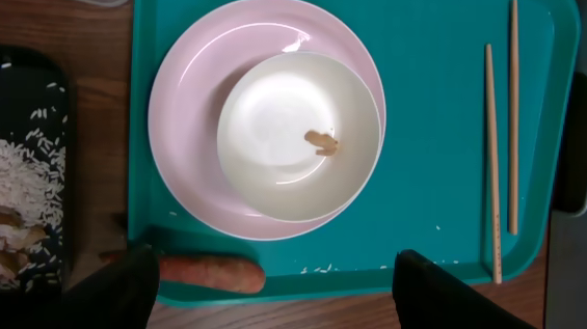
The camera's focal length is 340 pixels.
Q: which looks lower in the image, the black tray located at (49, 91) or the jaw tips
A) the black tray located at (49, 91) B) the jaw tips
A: B
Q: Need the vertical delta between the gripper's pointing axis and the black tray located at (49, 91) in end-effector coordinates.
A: Up: 0.1 cm.
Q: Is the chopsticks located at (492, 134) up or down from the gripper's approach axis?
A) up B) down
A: B
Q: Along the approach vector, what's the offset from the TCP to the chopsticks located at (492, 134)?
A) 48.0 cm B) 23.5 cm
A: B
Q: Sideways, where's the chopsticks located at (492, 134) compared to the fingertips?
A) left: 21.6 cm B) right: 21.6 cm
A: B
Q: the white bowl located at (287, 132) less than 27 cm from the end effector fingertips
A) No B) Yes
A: B
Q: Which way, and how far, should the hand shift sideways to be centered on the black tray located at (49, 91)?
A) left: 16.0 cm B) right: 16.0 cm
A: A
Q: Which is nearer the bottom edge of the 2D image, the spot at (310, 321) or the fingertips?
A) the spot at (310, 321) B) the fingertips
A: A
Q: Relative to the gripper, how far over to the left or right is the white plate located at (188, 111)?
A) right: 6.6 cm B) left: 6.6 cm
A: B
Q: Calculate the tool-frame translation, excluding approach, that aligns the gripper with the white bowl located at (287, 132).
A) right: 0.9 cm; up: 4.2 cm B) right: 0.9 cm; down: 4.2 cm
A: B
